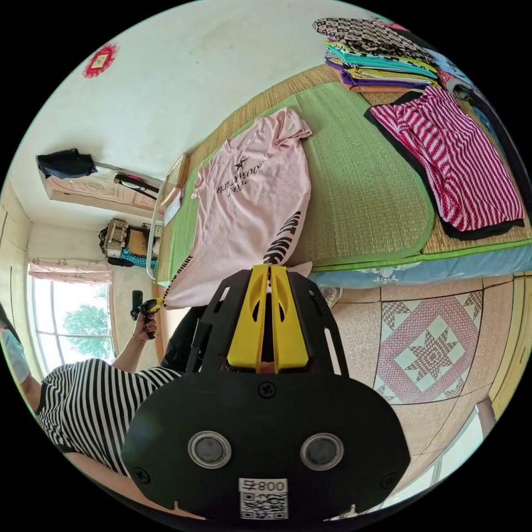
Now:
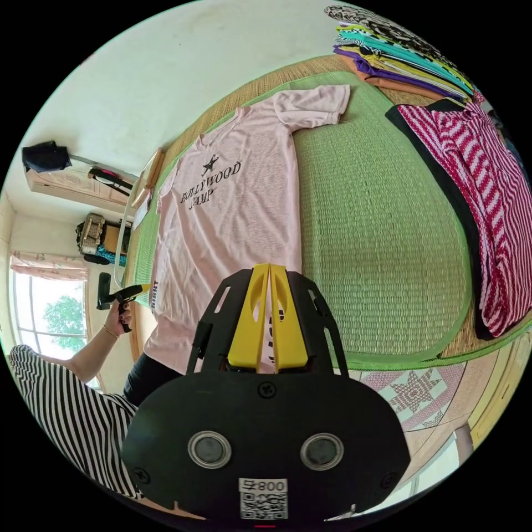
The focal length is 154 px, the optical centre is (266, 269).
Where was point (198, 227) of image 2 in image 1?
[238, 206]
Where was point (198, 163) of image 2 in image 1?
[228, 163]
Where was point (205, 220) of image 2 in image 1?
[244, 200]
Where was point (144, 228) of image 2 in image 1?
[178, 221]
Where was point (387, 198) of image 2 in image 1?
[365, 167]
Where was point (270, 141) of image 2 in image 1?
[287, 142]
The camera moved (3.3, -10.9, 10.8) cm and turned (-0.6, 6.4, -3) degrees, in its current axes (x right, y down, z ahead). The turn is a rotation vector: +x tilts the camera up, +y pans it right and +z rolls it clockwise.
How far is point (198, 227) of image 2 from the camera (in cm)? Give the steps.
Same point in image 1: (238, 206)
Lens distortion: too large to triangulate
Depth: about 32.7 cm
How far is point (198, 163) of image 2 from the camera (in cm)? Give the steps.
Same point in image 1: (228, 163)
Lens distortion: too large to triangulate
Depth: about 39.6 cm
